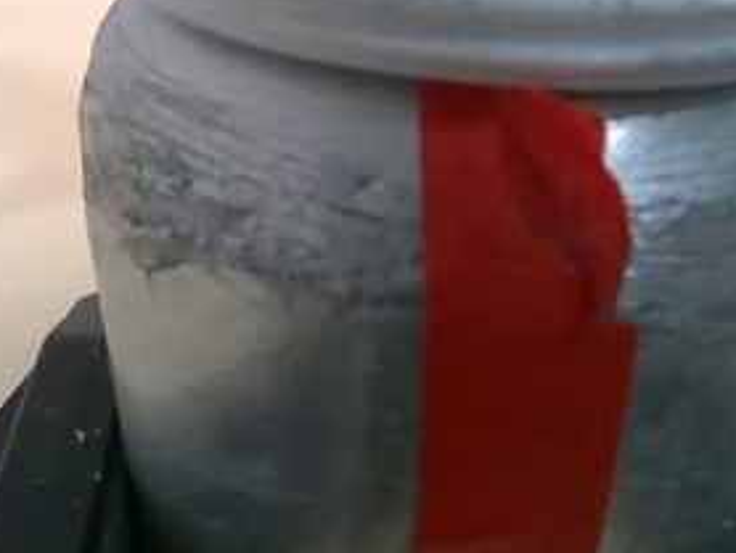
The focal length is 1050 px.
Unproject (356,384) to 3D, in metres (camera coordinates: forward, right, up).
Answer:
(0.055, -0.001, -0.006)

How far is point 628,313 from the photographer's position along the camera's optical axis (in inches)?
2.16

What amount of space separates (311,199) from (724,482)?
0.092 feet

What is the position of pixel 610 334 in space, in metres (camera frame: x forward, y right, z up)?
(0.055, 0.013, -0.003)

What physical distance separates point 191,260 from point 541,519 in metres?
0.02

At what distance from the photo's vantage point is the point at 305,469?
57mm

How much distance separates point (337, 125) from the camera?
5.4 cm

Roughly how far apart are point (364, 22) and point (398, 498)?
2.5 cm

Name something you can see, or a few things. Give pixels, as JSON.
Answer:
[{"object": "jar", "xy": [467, 292]}]

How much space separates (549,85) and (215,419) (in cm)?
2.5

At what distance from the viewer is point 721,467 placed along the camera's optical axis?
0.193ft

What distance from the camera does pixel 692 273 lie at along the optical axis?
2.19 inches

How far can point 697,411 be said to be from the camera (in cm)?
5.7

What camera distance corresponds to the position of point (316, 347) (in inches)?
2.17

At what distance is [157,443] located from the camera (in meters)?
0.06
